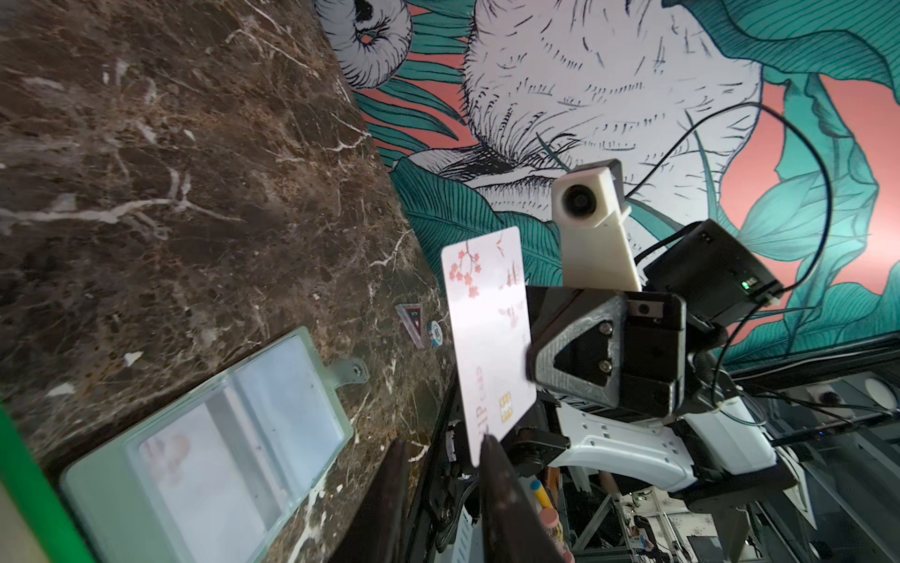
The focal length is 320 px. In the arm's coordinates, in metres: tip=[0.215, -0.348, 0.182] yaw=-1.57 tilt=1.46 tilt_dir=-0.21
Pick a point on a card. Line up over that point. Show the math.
Card: at (483, 262)
Where the gripper would land: (123, 535)
Offset right in the image ~ -0.007 m, after correcting for the viewing angle (in raw pixels, the point is right of the landing spot)
Offset up in the image ~ 0.062 m
Image right, in the arm's axes = (cos(yaw), sin(yaw)) = (cos(-1.57), sin(-1.57)) = (0.001, -1.000)
Image up, in the arm's axes = (-sin(yaw), cos(yaw)) = (1.000, 0.001)
Move = offset right * image right + offset up * image up = -0.007 * (0.001, -1.000) + 0.062 * (1.000, 0.001) = (0.062, 0.007) m
Goal = tip + move = (0.215, -0.348) + (0.062, 0.007) = (0.277, -0.341) m
Distance to move = sqrt(0.062**2 + 0.007**2) = 0.062 m
Already lined up (within 0.02 m)? 0.062 >= 0.02, so no
